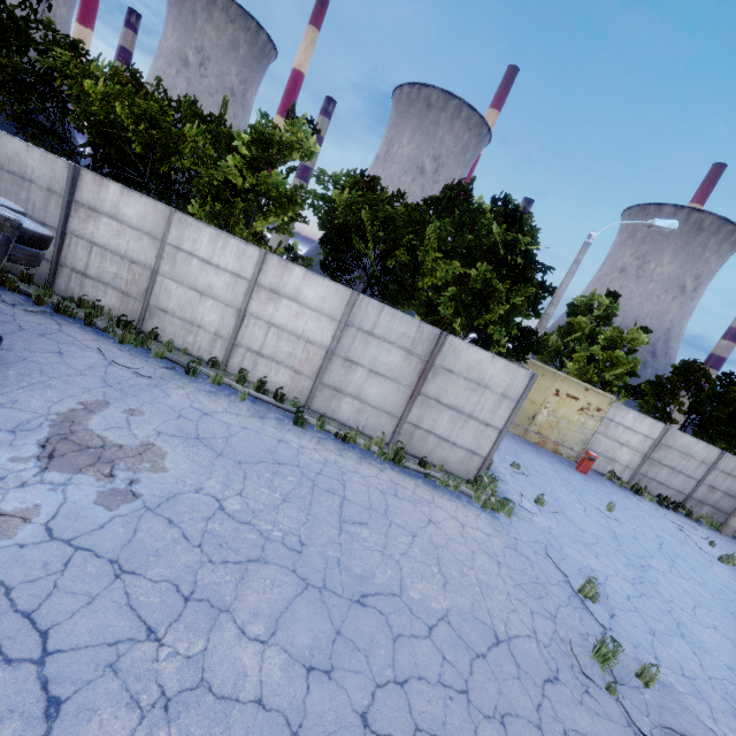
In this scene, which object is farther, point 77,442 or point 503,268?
point 503,268

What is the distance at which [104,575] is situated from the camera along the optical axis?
13.7 feet

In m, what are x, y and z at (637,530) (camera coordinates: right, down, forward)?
(9.87, 5.96, 13.47)

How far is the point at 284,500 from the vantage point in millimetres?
6699

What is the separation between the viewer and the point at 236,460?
7.20m

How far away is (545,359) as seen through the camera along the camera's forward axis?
32.7 metres

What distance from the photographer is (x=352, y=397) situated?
1089cm

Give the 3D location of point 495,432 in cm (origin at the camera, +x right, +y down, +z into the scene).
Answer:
(368, 188, 1066)

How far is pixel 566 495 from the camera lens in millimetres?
13812

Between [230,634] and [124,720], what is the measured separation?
1.14 m

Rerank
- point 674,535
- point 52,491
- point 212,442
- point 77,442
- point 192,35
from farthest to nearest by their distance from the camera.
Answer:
point 192,35 > point 674,535 > point 212,442 > point 77,442 > point 52,491

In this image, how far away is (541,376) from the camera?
1872 centimetres

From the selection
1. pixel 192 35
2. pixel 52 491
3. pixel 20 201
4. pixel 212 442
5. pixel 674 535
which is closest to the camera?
pixel 52 491

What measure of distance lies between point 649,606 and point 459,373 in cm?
705

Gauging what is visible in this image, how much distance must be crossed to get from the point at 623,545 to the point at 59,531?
14.2m

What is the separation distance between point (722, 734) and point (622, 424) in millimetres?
15118

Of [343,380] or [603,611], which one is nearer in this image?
[603,611]

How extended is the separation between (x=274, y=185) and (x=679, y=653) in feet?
50.5

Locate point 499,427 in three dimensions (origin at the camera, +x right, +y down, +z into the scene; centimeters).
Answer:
(380, 171, 1062)

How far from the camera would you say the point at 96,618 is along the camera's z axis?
376 centimetres

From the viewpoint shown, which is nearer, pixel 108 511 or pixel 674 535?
pixel 108 511

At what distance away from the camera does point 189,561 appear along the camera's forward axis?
15.7ft

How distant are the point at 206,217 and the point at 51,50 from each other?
494 inches
